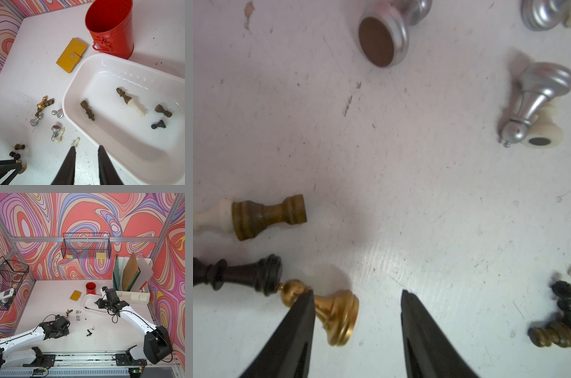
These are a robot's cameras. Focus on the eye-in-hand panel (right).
Please estimate how far the brass-gold pawn at pixel x=336, y=314 lies ahead of the gripper tips along its pointing axis. [millimeters] Digits only.
7
Lining up with the brass-gold pawn at pixel x=336, y=314 — what's the left/right and up/down move for the gripper? [millimeters]
left 10, then down 17
